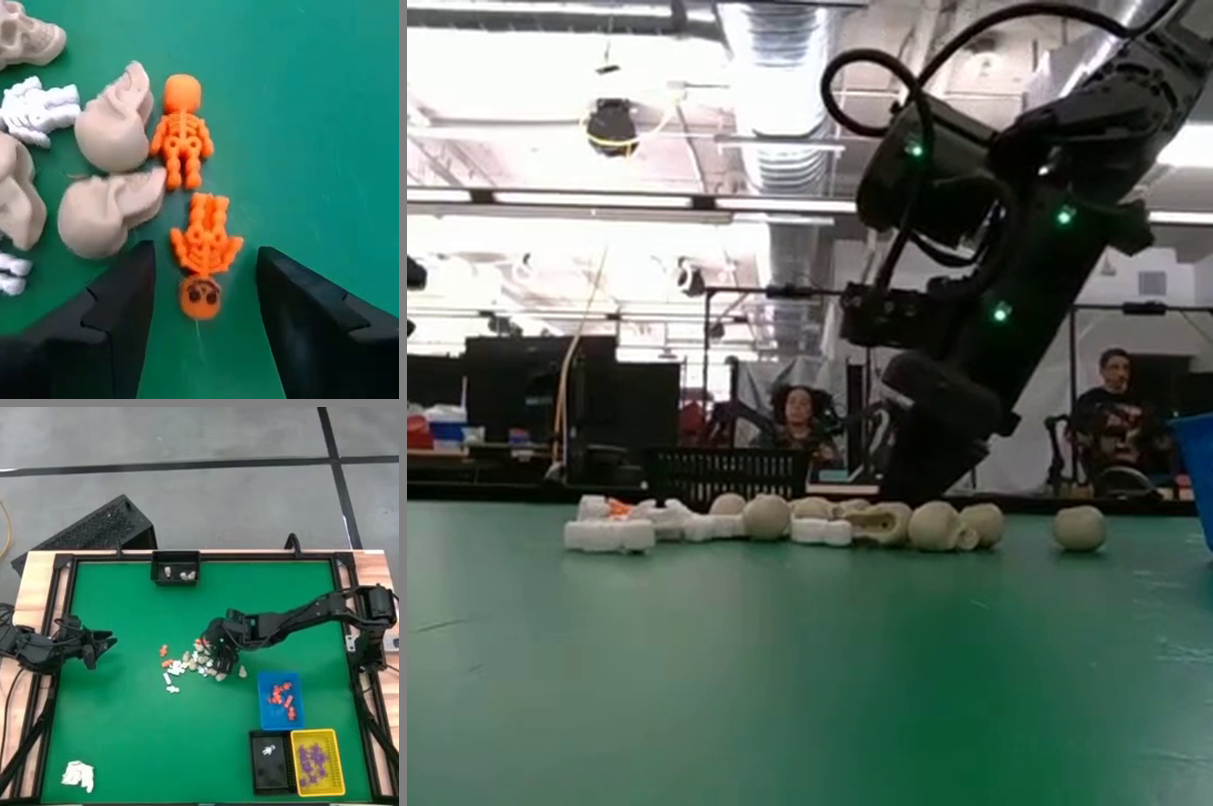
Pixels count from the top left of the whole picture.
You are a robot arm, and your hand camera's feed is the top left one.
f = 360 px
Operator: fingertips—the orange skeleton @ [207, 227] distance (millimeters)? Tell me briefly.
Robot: The orange skeleton @ [207, 227] sits 15 mm from the gripper's fingertips.
